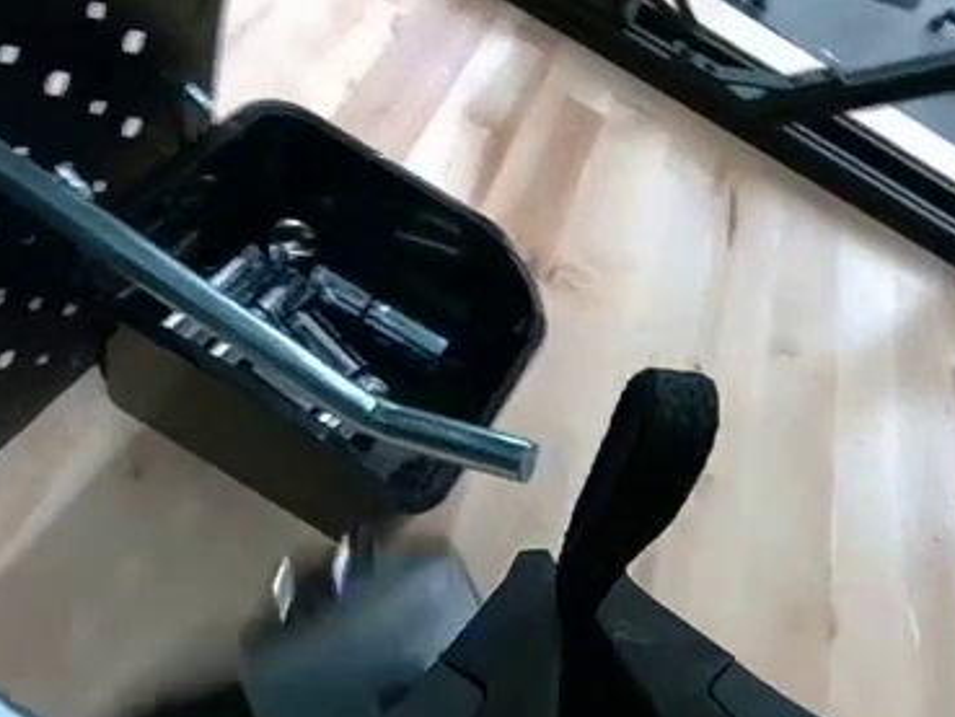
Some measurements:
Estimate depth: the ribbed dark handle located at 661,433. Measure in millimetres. The depth is 79 mm.
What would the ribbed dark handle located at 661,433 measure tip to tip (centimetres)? Around 2.8 cm, longest side.
